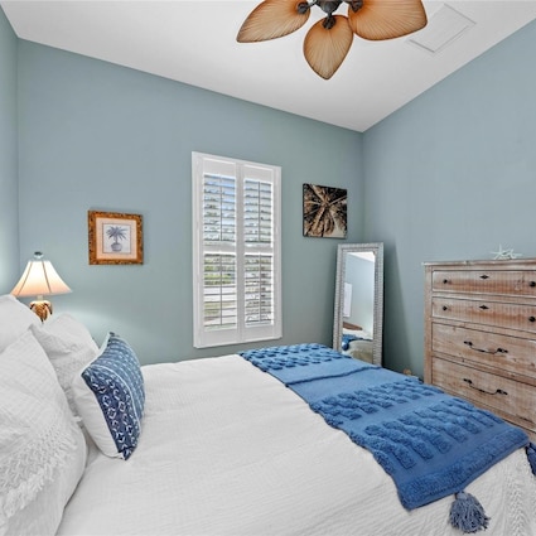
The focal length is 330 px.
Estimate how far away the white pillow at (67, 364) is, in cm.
122.0
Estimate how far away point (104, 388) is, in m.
0.999
